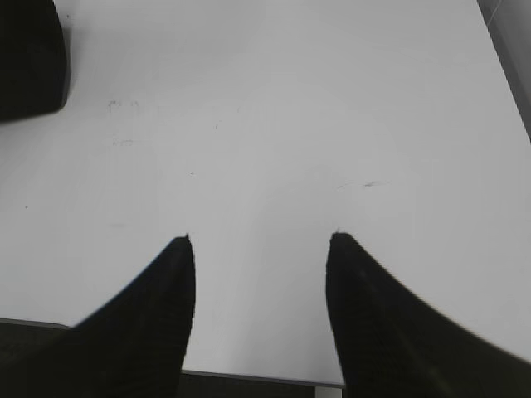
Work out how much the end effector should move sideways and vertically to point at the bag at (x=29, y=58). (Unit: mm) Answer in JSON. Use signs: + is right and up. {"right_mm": -222, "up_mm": 19}
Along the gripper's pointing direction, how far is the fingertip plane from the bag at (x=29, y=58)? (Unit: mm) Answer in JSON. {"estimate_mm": 321}
